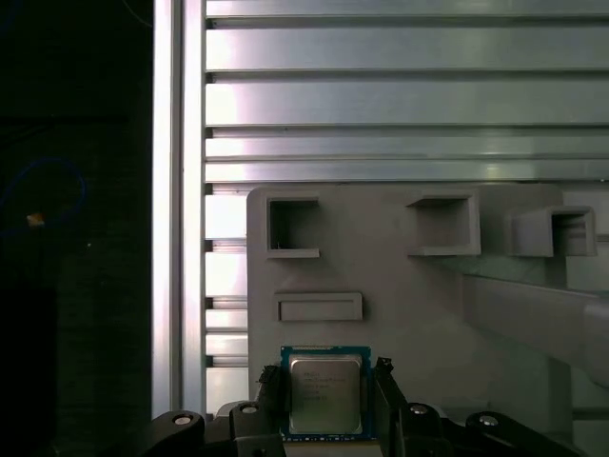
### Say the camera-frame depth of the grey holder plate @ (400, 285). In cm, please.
25.5 cm

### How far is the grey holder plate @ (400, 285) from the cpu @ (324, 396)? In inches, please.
4.6 in

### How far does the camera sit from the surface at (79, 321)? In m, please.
1.111 m

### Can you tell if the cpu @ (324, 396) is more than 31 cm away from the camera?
No

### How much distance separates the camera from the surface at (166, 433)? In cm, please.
9.8 cm

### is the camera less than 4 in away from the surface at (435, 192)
No

